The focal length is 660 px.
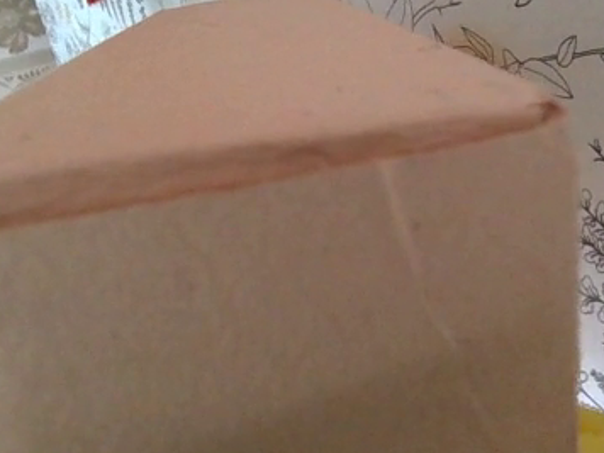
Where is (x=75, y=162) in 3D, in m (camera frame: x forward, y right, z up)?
(0.047, -0.016, 0.005)

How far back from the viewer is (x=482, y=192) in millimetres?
49

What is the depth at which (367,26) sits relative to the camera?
0.303ft

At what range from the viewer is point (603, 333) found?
0.127 metres

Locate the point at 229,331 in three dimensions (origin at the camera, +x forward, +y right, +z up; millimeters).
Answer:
(50, -5, -8)

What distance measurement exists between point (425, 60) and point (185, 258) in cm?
3.4

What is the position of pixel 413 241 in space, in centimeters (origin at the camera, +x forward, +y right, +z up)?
(5.0, 0.8, -0.1)

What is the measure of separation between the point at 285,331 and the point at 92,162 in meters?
0.019

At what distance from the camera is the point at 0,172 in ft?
0.153

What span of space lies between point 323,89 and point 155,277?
24 mm

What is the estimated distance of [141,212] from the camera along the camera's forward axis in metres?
0.046

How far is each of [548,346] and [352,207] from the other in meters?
0.021

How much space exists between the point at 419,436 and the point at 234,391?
0.052 feet

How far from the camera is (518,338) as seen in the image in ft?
0.175

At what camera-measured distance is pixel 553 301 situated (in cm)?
5.3

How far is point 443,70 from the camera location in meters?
0.061

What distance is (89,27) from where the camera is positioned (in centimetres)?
42.7
